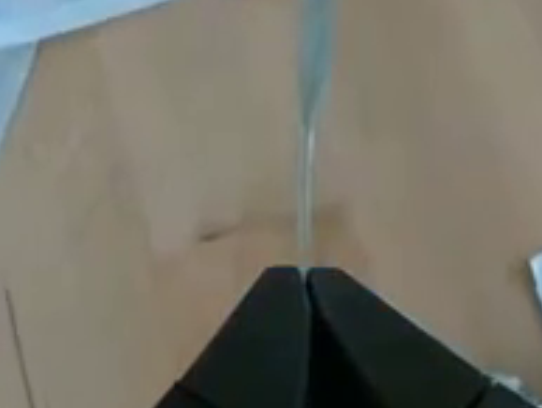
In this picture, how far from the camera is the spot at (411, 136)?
0.204 meters

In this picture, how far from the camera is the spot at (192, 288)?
0.201 meters

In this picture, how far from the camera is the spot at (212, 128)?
0.205 meters

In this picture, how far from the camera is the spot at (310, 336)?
0.088 meters

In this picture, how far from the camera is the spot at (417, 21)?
0.207 meters

